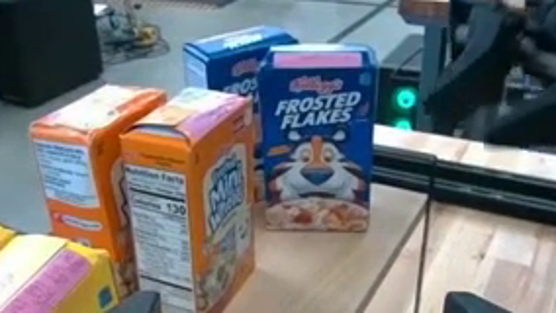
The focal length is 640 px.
The range from the camera to pixel (243, 67) is 439 mm.
In camera coordinates, pixel (249, 196) has a depth of 379 mm.
Of pixel (365, 114) and pixel (149, 42), the lower depth value goes to pixel (365, 114).
